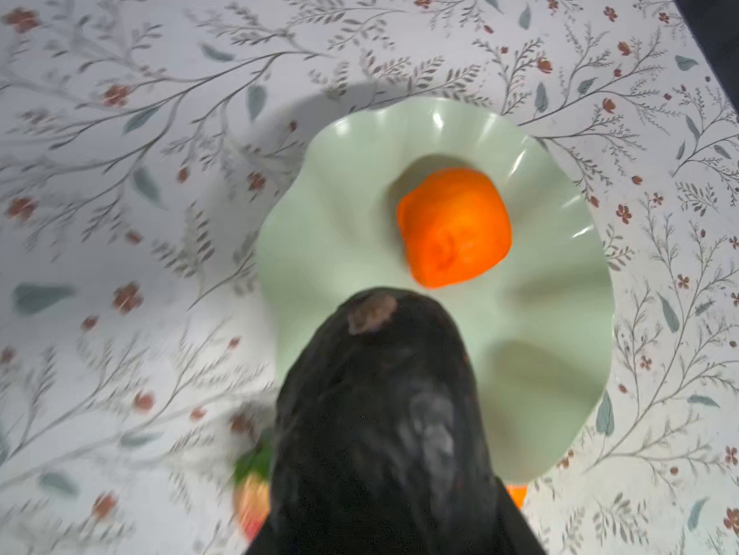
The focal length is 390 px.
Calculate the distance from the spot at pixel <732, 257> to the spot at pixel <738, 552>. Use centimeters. It's about 23.9 cm.
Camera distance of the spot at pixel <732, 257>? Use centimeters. Close to 35.7 cm.
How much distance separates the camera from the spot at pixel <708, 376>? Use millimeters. That's 322 mm.
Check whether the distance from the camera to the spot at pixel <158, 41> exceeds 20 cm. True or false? true
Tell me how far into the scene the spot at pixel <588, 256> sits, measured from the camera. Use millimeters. Roughly 261 mm from the viewpoint.
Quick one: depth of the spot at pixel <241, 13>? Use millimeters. Roughly 309 mm from the viewpoint.
